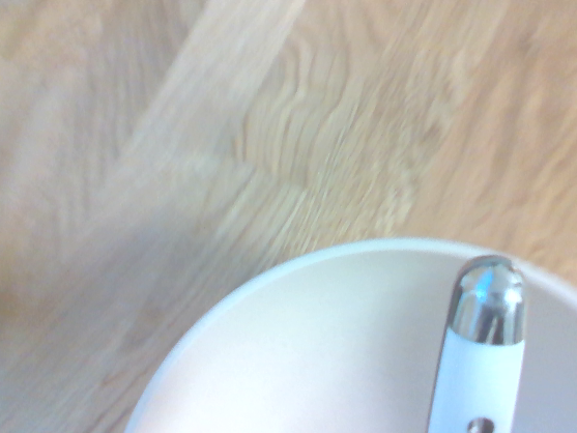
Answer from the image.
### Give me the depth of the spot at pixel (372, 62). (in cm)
32.6

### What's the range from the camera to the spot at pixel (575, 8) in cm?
31.6

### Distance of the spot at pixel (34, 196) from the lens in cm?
34.4

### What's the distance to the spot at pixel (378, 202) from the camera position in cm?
30.7

